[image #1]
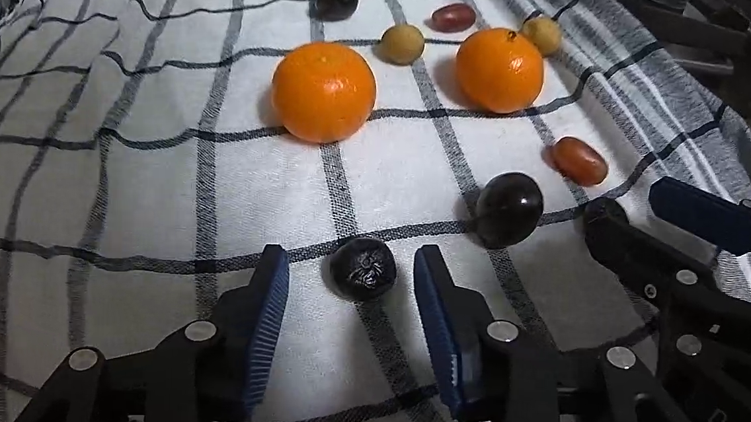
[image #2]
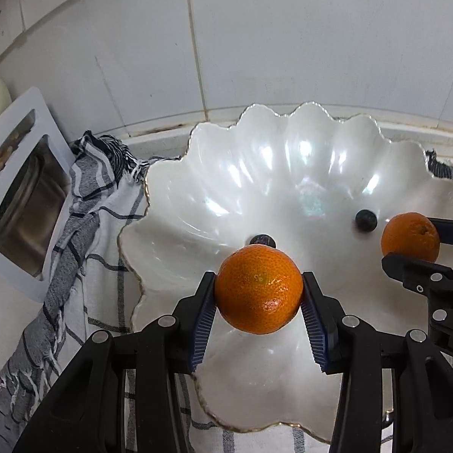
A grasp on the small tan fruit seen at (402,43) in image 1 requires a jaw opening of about 2.4 centimetres.
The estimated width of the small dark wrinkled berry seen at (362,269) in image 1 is 2.2 centimetres.
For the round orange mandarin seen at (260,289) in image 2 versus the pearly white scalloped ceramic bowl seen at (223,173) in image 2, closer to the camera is the round orange mandarin.
